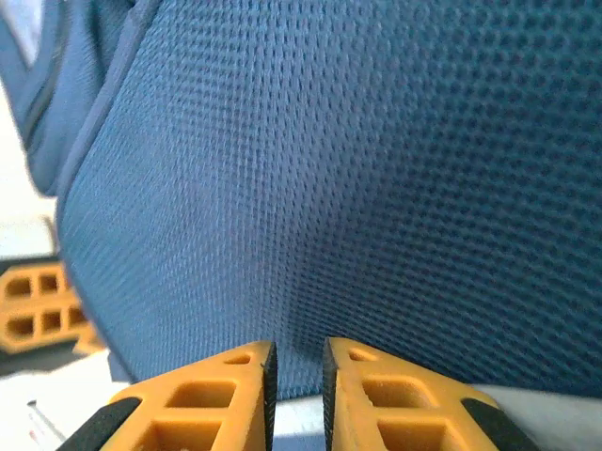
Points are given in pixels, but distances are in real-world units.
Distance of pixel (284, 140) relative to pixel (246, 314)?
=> approx. 51 millimetres
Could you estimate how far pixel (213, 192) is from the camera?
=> approx. 98 millimetres
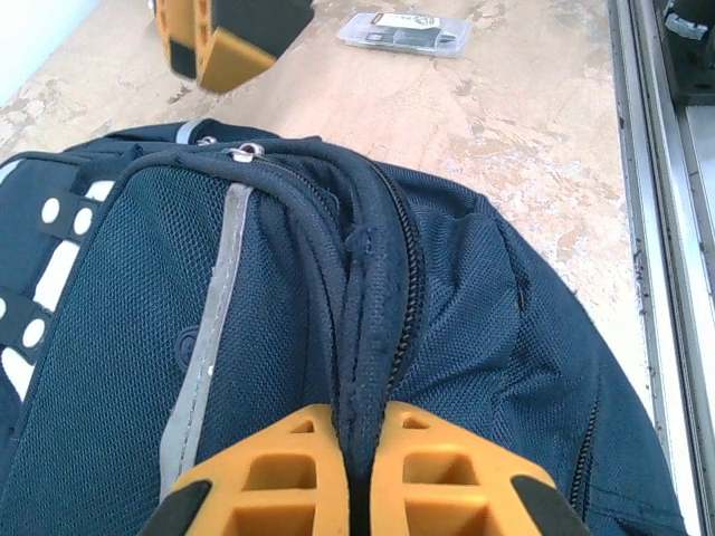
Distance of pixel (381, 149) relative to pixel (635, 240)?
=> approx. 202 millimetres
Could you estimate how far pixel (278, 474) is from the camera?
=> approx. 73 millimetres
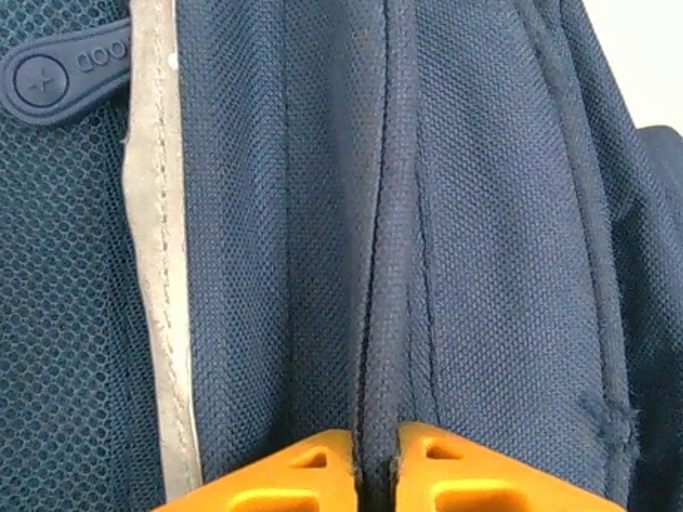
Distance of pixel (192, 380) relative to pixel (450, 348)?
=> approx. 43 millimetres
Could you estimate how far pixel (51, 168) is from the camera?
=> approx. 110 millimetres
